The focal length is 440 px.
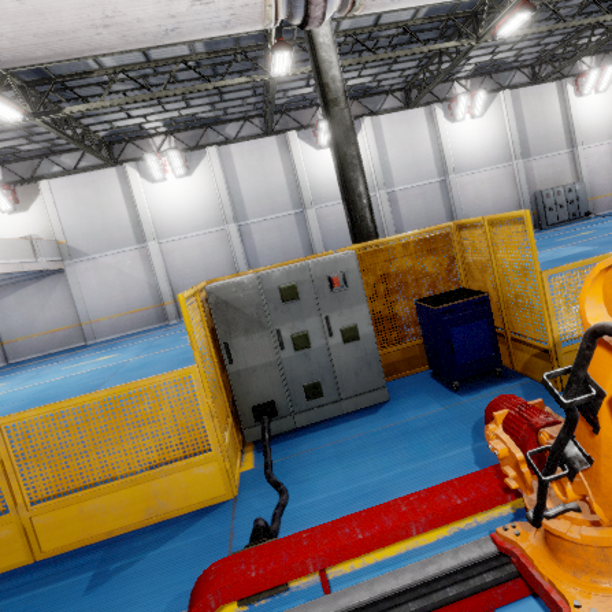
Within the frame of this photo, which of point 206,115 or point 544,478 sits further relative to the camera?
point 206,115

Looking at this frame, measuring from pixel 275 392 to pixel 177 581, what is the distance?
2565 mm

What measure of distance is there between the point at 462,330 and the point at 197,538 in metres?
3.96

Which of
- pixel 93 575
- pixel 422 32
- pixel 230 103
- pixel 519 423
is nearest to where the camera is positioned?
pixel 519 423

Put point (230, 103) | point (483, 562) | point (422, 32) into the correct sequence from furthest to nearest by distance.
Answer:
point (230, 103) > point (422, 32) > point (483, 562)

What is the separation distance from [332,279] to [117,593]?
12.8 feet

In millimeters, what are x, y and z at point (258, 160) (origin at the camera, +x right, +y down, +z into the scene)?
(-2325, -7421, 21996)

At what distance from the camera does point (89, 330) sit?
73.1 feet

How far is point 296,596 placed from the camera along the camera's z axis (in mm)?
3348

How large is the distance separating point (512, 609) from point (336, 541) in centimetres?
116

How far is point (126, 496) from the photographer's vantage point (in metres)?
4.82

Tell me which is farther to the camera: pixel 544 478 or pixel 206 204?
pixel 206 204

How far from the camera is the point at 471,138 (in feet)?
75.0

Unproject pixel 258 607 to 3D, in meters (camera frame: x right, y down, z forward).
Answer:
(-0.32, 2.16, 3.36)

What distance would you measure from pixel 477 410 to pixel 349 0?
4.94 m

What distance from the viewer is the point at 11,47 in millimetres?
1307

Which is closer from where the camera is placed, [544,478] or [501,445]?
[544,478]

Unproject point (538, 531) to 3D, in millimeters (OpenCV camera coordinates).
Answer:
(1414, 1351, 2622)

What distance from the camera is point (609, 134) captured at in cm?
2361

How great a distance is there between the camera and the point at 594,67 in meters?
21.8

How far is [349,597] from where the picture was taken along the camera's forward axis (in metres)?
2.70

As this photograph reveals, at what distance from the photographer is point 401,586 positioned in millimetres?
2670

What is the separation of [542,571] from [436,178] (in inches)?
907
